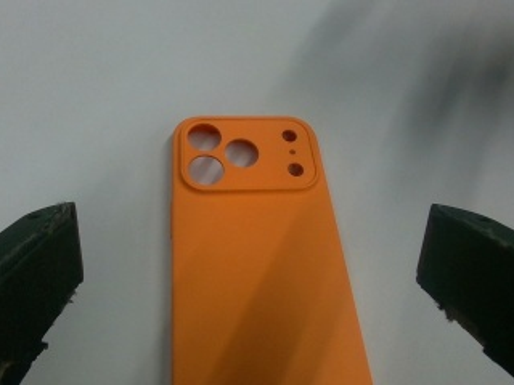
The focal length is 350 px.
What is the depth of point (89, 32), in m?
0.22
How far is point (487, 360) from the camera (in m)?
0.15
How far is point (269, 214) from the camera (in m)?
0.16
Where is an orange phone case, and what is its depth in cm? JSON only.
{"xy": [267, 329], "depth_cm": 13.6}
